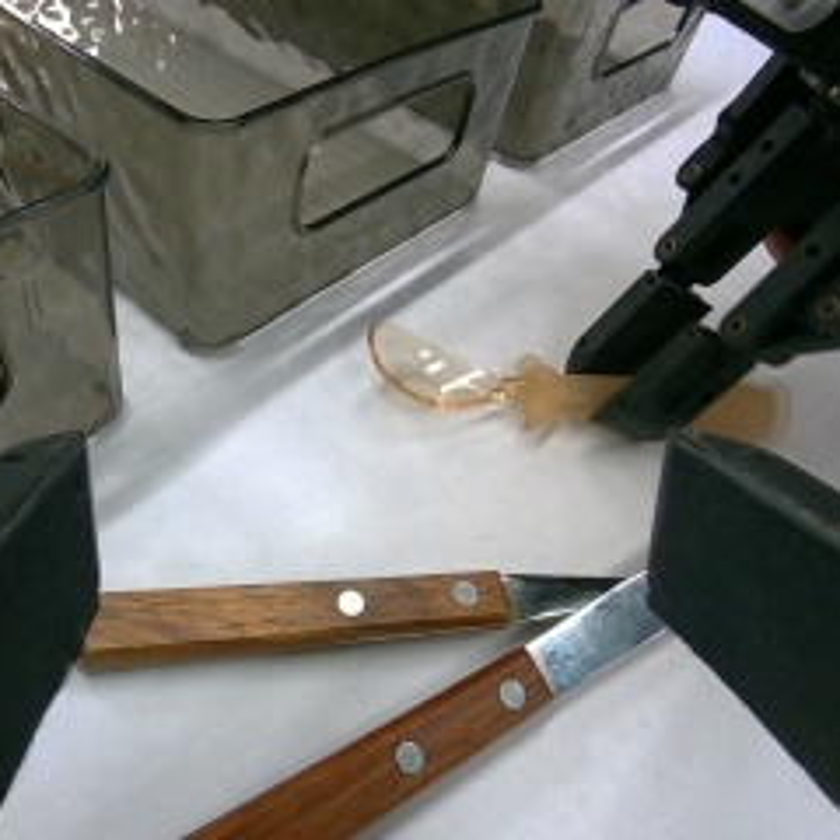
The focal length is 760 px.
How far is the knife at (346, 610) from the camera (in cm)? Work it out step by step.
Physical size ≈ 1.3 cm
Endpoints: (344, 584), (350, 643)
Size in the image = sqrt((350 - 344)^2 + (643 - 584)^2) = 59 px
Distance from the camera = focal length * physical size / size in the image = 760 * 1.3 / 59 = 16.7 cm
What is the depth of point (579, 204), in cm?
31.8
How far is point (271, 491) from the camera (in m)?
0.204
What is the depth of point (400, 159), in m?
0.317
